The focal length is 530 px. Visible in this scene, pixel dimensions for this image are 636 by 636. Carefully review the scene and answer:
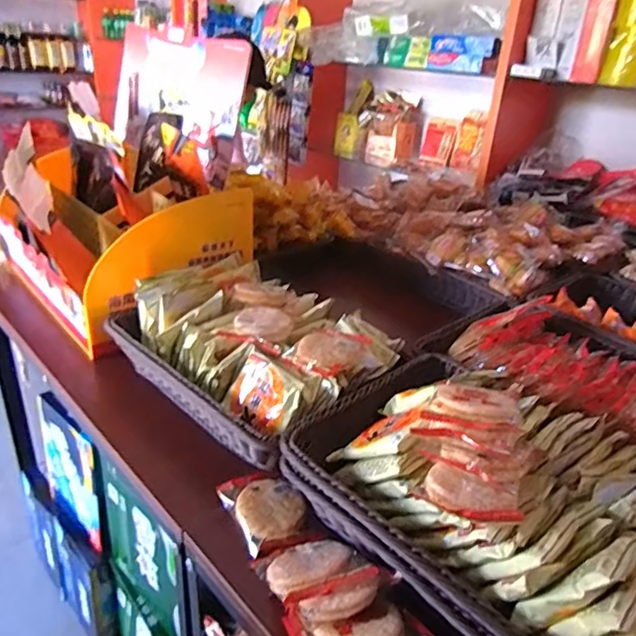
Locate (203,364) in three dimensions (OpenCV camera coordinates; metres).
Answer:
(-0.146, 0.059, 0.683)

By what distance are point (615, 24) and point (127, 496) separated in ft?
5.20

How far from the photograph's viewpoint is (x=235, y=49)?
0.90m

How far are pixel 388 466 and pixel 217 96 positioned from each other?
0.73m

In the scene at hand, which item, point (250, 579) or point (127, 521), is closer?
point (250, 579)

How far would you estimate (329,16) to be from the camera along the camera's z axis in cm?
222.9

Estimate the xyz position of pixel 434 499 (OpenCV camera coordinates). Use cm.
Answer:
(9.6, 15.0, 43.9)

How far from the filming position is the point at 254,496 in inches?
23.34

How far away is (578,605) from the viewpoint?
39.0 centimetres

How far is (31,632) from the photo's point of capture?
1.37 m

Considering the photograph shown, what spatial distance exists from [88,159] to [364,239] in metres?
0.59

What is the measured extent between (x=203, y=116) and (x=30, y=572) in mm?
1313

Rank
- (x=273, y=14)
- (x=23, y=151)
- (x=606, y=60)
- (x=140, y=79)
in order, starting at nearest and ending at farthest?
1. (x=23, y=151)
2. (x=140, y=79)
3. (x=606, y=60)
4. (x=273, y=14)

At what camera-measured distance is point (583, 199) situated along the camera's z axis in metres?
1.50

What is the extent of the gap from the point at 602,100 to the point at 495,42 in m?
0.42

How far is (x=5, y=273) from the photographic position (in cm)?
117.8

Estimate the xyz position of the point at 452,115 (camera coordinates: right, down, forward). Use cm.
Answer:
(50.6, -75.9, 198.3)

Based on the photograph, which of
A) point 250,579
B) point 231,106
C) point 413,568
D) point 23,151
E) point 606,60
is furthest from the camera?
point 606,60

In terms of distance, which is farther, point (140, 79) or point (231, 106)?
point (140, 79)

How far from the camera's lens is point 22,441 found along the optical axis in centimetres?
135.3

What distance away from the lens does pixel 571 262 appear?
1137mm

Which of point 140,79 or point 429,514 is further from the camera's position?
point 140,79

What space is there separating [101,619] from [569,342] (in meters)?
1.14
